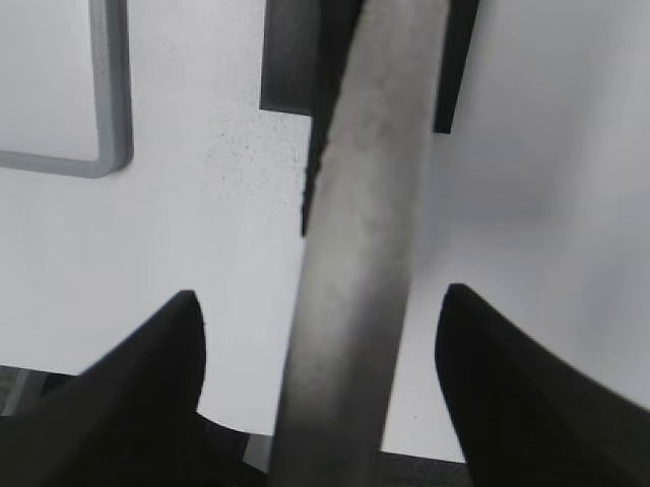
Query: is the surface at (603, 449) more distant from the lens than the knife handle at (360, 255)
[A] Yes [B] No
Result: [B] No
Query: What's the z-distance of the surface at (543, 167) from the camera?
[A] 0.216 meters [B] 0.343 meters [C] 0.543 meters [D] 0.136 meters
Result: [A] 0.216 meters
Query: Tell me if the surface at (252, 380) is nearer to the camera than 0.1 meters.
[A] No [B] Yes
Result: [A] No
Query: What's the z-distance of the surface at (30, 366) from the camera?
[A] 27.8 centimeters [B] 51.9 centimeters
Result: [A] 27.8 centimeters
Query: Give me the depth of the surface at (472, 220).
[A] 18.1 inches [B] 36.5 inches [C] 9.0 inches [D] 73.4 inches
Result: [C] 9.0 inches
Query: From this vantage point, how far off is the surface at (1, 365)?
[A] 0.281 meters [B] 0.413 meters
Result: [A] 0.281 meters
